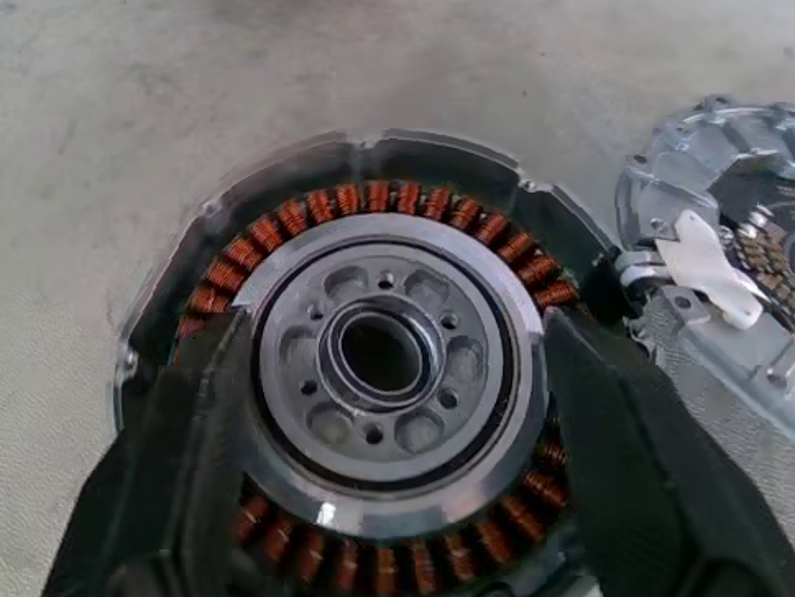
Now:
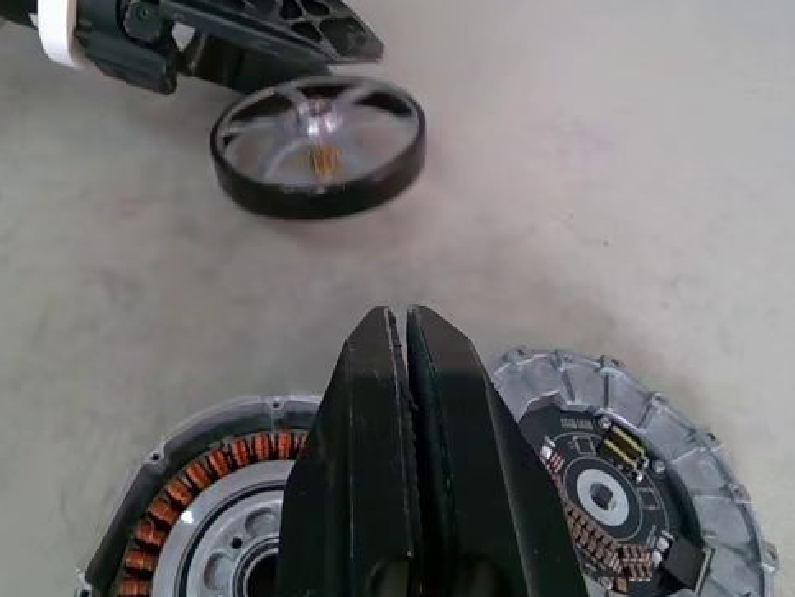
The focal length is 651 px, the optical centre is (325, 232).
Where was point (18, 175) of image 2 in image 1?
out of view
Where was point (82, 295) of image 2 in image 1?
[113, 94]
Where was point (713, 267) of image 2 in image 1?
out of view
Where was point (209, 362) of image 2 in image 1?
[267, 149]
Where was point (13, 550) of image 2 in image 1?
[56, 365]
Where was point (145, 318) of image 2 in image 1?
[187, 110]
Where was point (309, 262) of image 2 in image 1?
[380, 27]
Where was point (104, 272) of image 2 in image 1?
[135, 68]
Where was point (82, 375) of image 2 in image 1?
[119, 177]
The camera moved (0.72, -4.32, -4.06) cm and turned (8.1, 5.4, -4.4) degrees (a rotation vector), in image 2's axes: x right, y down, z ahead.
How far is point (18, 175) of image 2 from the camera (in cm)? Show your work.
Match in image 1: out of view, so can't triangulate
Depth by eye ≈ 28.1 cm
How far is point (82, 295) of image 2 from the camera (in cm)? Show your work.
Match in image 1: (113, 94)
Lens distortion: small
Corrected for the turn = (113, 94) rotated by (-8.1, -5.4, 4.4) degrees = (56, 167)
Disparity in y = 167 − 295 = -128 px
Pixels from centre = 167 − 232 = -65 px
Depth = (focal length × move down − pixels from centre × move ahead) ÷ disparity = (651 × (-4.32) − (-65) × (-4.06)) ÷ (-128) = (-2812.32 − 263.9) ÷ (-128) = -3076.22 ÷ (-128) = 24.0 cm
